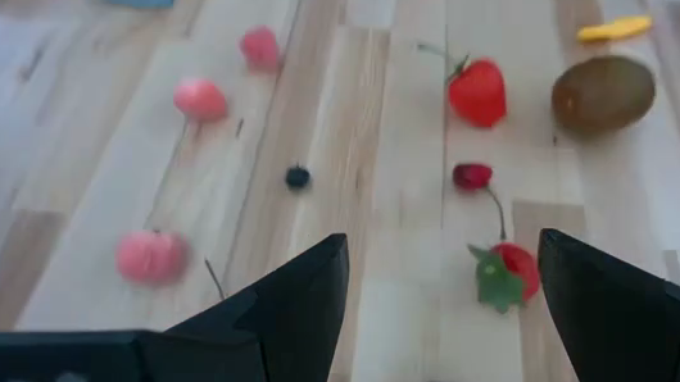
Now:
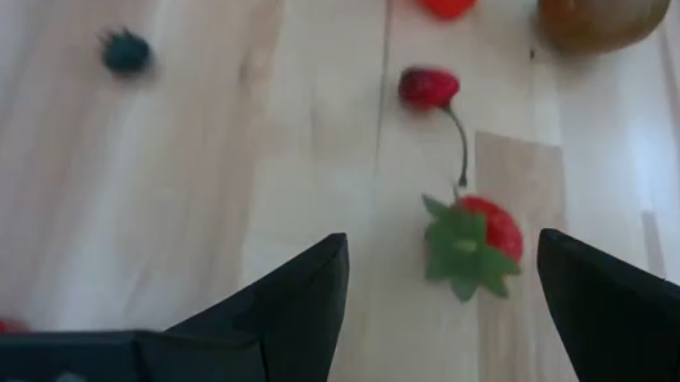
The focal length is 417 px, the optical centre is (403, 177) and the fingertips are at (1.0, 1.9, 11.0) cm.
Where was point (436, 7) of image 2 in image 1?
[476, 120]
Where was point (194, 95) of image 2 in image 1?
[331, 198]
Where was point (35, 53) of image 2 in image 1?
[255, 182]
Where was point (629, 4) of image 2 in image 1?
[618, 97]
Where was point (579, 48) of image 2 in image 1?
[588, 132]
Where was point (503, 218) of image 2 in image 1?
[525, 254]
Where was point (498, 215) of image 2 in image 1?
[521, 253]
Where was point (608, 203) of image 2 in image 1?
[629, 244]
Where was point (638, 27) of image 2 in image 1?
[630, 112]
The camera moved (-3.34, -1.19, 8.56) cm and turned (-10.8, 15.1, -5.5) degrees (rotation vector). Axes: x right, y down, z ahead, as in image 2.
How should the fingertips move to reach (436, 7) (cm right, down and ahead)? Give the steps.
In image 1: (476, 120)
Lens distortion: small
Corrected for the turn = (476, 120) rotated by (10.8, -15.1, 5.5) degrees = (375, 40)
Shift in x = 375 - 436 = -61 px
Pixels from centre = 375 - 403 = -28 px
Depth = (focal length · move right - pixels from centre · move ahead) / shift = (417 · (-3.34) - (-28) · 8.56) / (-61) = (-1392.78 - (-239.68)) / (-61) = -1153.1 / (-61) = 18.9 cm
Right of the camera = (x - centre x) · depth / focal length = (436 - 403) · 18.9 / 417 = 1.5 cm
Down from the camera = (y - centre y) · depth / focal length = (7 - 177) · 18.9 / 417 = -7.7 cm
Offset = (right, down, depth) - fingertips = (1.5, -7.7, 18.9) - (1.0, 1.9, 11.0) = (0.5, -9.6, 7.9) cm
Between the fingers? no
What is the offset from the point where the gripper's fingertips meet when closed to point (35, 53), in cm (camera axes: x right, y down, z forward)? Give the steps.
In image 1: (255, 182)
Lens distortion: small
Corrected for the turn = (255, 182) rotated by (10.8, -15.1, 5.5) degrees = (114, 74)
Shift in x = 114 - 35 = 79 px
Pixels from centre = 114 - 403 = -289 px
Depth = (focal length · move right - pixels from centre · move ahead) / shift = (417 · (-3.34) - (-289) · 8.56) / 79 = (-1392.78 - (-2473.84)) / 79 = 1081.06 / 79 = 13.7 cm
Right of the camera ≈ -12.3 cm
Down from the camera ≈ -4.1 cm
Offset = (right, down, depth) - fingertips = (-12.3, -4.1, 13.7) - (1.0, 1.9, 11.0) = (-13.3, -6.0, 2.7) cm
Between the fingers? no
